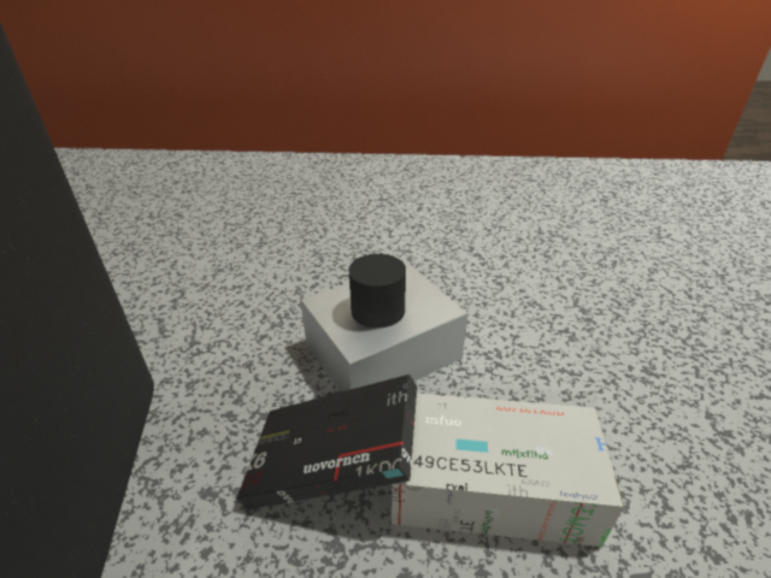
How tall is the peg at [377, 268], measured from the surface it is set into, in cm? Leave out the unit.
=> 2.8
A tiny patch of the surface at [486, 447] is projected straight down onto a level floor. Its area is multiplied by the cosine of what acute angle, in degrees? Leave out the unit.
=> 0
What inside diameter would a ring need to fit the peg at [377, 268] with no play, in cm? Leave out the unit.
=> 3.1
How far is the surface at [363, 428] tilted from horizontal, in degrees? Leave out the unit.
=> 26
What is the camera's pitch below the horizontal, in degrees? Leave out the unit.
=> 37
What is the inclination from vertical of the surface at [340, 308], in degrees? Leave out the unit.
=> 90
